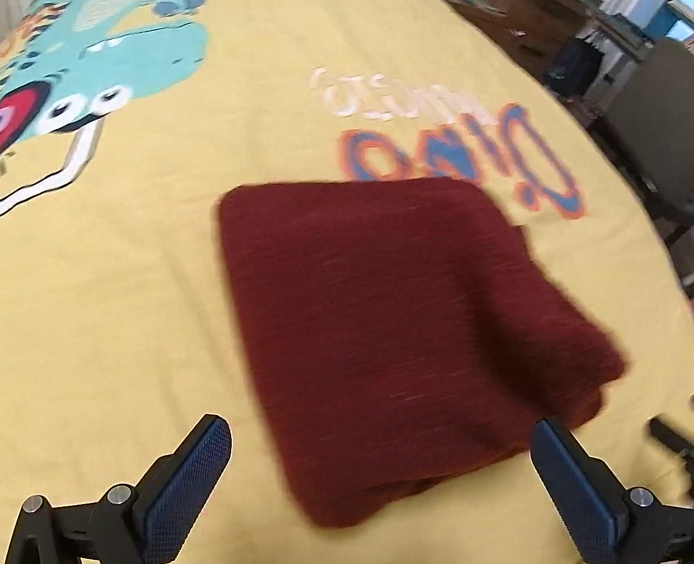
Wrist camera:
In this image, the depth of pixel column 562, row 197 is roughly 0.419 metres.
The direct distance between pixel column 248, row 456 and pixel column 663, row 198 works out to 1.223 metres.
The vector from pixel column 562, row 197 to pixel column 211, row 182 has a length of 0.429 metres.
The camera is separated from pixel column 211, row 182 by 0.314 metres.
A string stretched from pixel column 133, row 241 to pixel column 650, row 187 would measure 1.234 metres.
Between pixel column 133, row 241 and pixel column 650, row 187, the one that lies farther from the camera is pixel column 650, row 187.
